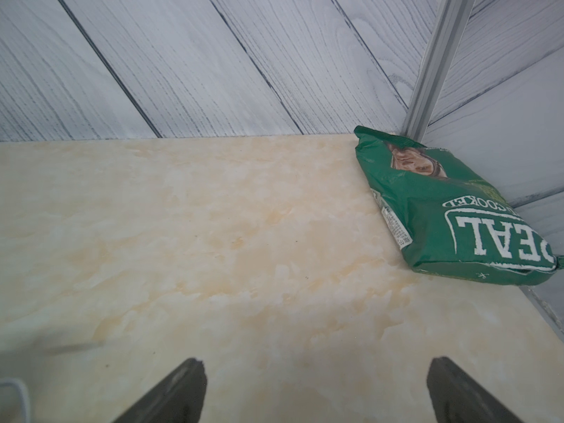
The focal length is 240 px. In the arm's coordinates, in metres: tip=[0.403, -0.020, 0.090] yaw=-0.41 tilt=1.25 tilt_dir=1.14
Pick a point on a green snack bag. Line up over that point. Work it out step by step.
Green snack bag: pixel (458, 219)
Going straight down, the gripper lands at: (309, 400)
Offset right in the image ≈ 0.123 m
Offset up in the image ≈ 0.117 m
Image right, in the arm's axes = (cos(yaw), sin(yaw)) = (cos(-0.41), sin(-0.41)) = (0.917, -0.399)
Image up, in the arm's axes = (-sin(yaw), cos(yaw)) = (0.399, 0.917)
Move = offset right × image right + offset up × image up = 0.123 × (0.917, -0.399) + 0.117 × (0.399, 0.917) = (0.159, 0.058) m
New position = tip + move = (0.403, -0.020) + (0.159, 0.058) = (0.562, 0.038) m
Length of the move = √(0.159² + 0.058²) = 0.169 m
Lined up before moving (within 0.02 m)? 0.169 ≥ 0.02, so no
